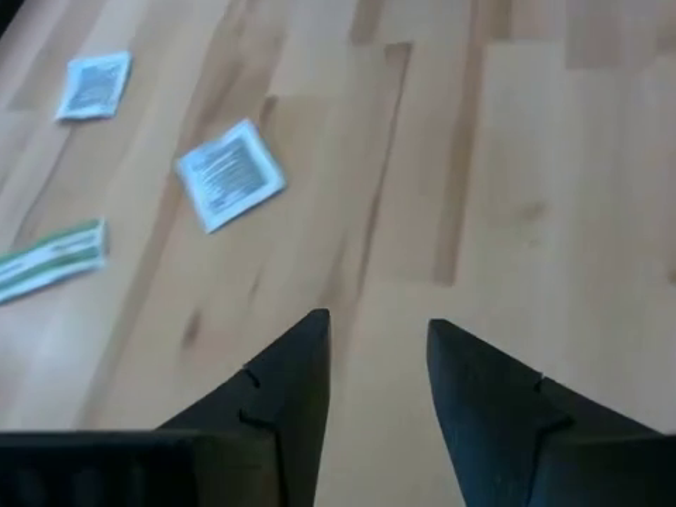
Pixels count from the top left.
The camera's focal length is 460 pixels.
How far ahead of the fingertips, along the gripper's axis, is the white packet? Answer: 17.4 centimeters
Does the ray from the fingers go within 4 centimeters of the white packet? (yes/no) Answer: no
Estimate the distance from the camera to the green strip. Answer: 27.6 centimeters
The gripper needs to line up with the green strip; what side-to-side move does that take? Answer: 19.0 centimeters left
